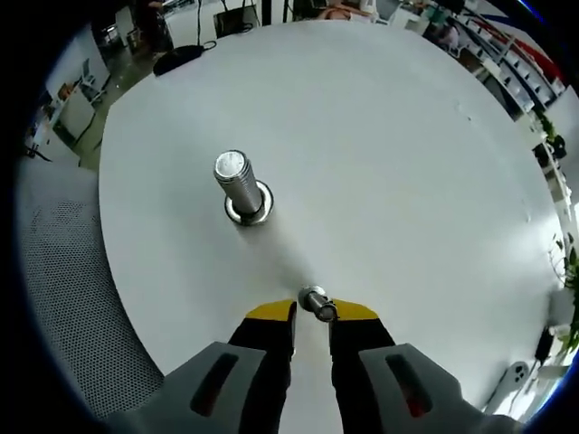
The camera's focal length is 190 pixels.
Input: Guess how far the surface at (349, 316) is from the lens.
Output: Roughly 8.4 cm.
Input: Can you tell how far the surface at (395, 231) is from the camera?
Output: Its depth is about 15.4 cm.
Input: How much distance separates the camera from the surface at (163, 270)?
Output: 12.8 cm from the camera.
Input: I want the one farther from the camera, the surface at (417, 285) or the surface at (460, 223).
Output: Farther: the surface at (460, 223)
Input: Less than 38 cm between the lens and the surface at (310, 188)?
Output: Yes.
